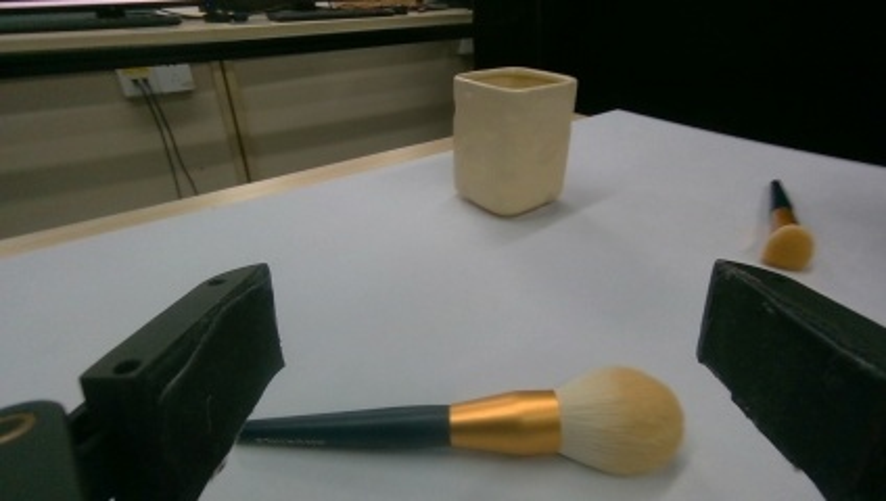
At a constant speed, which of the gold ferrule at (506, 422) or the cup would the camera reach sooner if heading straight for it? the gold ferrule
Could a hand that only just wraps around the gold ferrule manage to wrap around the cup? no
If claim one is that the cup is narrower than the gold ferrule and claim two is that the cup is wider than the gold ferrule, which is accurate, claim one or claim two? claim two
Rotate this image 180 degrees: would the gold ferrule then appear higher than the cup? yes
